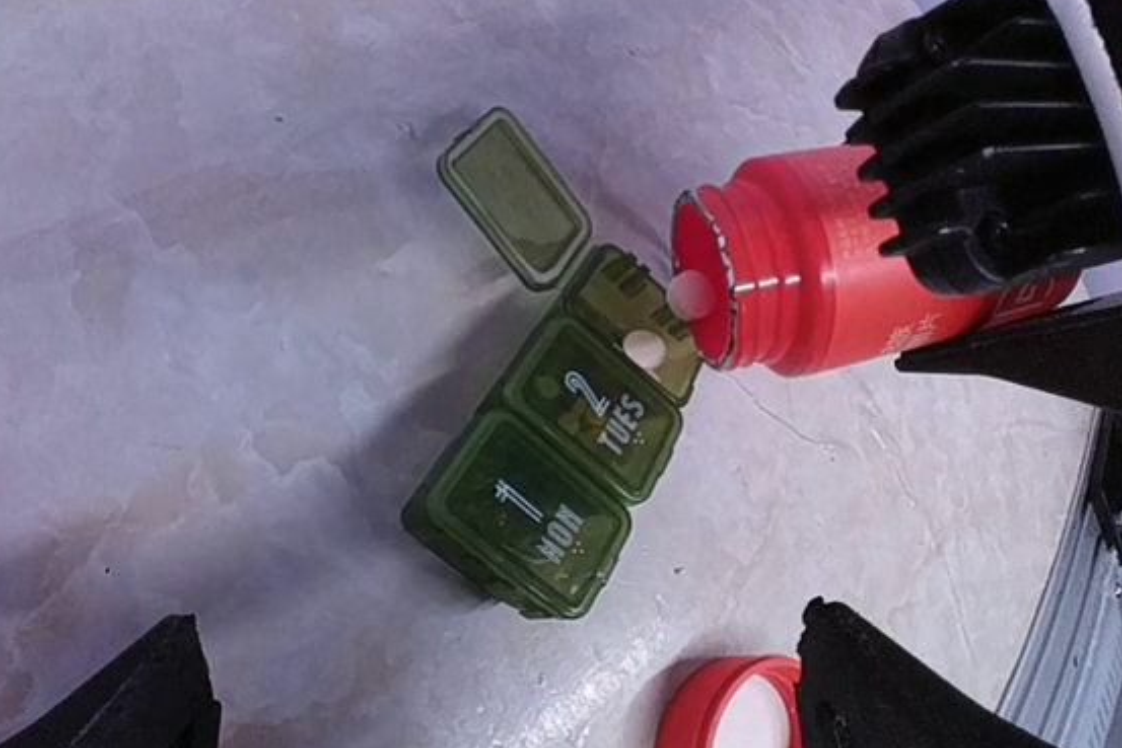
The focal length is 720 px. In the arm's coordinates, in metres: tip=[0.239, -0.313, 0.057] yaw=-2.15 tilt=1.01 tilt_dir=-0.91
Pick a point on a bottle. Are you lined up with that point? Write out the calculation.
Bottle: at (802, 296)
Going straight down, the gripper lands at: (389, 653)
Gap right in the picture ≈ 0.062 m
Gap up in the picture ≈ 0.064 m
Picture right, in the arm's axes = (cos(yaw), sin(yaw)) = (cos(-2.15), sin(-2.15)) = (-0.547, -0.837)
Picture up, in the arm's axes = (-sin(yaw), cos(yaw)) = (0.837, -0.547)
Move = gap right × picture right + gap up × picture up = 0.062 × (-0.547, -0.837) + 0.064 × (0.837, -0.547) = (0.020, -0.087) m
New position = tip + move = (0.239, -0.313) + (0.020, -0.087) = (0.259, -0.400) m
Distance to move = √(0.020² + (-0.087)²) = 0.089 m
Lined up (within 0.02 m)? 0.089 ≥ 0.02, so no
